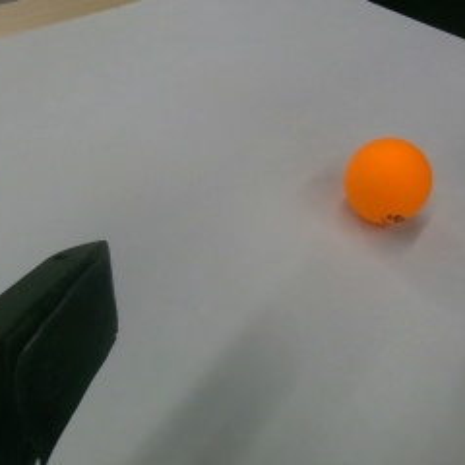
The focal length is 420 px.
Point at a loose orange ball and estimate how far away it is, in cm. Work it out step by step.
Pixel: (388, 181)
Opposite edges: (343, 183), (433, 183)
Apparent size = 433 - 343 = 90 px
True size ~ 3.9 cm
Depth = focal length * true size / apparent size = 420 * 3.9 / 90 = 18.2 cm
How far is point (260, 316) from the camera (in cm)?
16.5
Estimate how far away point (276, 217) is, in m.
0.201
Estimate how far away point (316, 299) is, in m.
0.173
